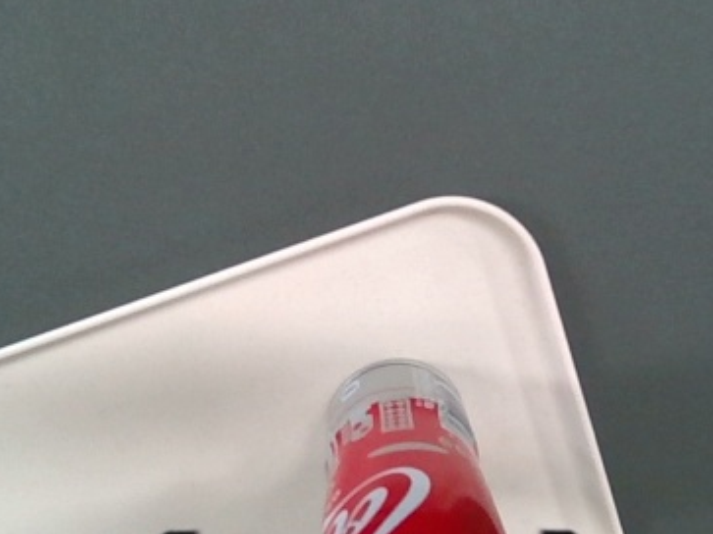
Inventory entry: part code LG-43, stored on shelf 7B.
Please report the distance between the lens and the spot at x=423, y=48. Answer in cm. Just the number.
25.5
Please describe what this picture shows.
A red and silver soda can with white lettering lies on a white tray with a raised rim and rounded corner, set on a plain dark grey surface.
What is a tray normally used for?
A tray is normally used for holding or carrying things such as food and drinks.
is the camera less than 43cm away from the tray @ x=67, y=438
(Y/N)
Y
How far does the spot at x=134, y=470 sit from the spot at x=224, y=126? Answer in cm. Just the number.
13.0
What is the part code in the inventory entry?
The part code is LG-43.
